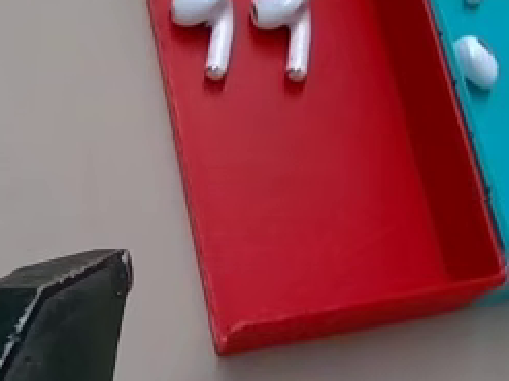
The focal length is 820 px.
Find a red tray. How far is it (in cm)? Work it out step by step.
Pixel: (332, 190)
Opposite edges: (167, 92), (438, 40)
Size in the image = sqrt((438 - 167)^2 + (92 - 40)^2) = 276 px
Actual size: about 8.0 cm
Depth = focal length * actual size / size in the image = 820 * 8.0 / 276 = 23.8 cm
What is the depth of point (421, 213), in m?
0.242
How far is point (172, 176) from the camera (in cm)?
23.0
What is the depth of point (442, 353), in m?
0.228
